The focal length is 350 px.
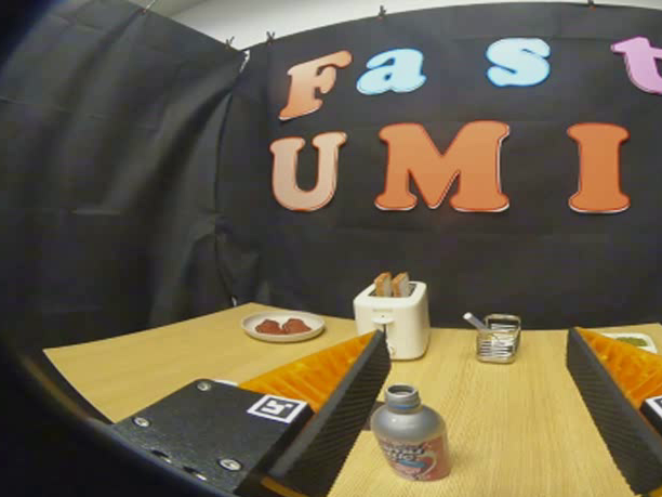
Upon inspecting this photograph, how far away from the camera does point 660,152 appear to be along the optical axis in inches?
22.16

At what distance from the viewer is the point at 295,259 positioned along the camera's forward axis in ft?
3.74

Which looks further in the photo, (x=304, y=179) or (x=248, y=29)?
(x=248, y=29)

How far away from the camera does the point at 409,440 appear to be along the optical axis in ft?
0.90

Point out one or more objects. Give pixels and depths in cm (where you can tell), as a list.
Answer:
- bottle (409,434): 27.4 cm
- dish (631,340)
- toaster (392,316): 63.6 cm
- wooden table (512,448): 33.8 cm
- rack (499,338): 57.8 cm
- plate (283,326): 88.5 cm

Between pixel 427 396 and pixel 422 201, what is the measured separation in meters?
0.58

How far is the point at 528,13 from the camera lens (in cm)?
68.9

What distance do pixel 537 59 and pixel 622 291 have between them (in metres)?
0.77

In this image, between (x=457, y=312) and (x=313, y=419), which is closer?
(x=313, y=419)

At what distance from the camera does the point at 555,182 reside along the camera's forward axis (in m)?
0.72

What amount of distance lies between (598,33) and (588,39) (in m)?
0.05

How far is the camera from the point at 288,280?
116.6 centimetres

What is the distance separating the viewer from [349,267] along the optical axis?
3.430 feet

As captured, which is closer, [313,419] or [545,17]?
[313,419]

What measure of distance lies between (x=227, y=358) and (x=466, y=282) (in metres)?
0.63

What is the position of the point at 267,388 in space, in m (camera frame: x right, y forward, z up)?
(-0.026, 0.113, -0.054)

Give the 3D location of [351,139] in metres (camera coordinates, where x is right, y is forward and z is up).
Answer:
(0.045, 1.000, 0.362)

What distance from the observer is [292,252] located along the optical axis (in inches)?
45.02
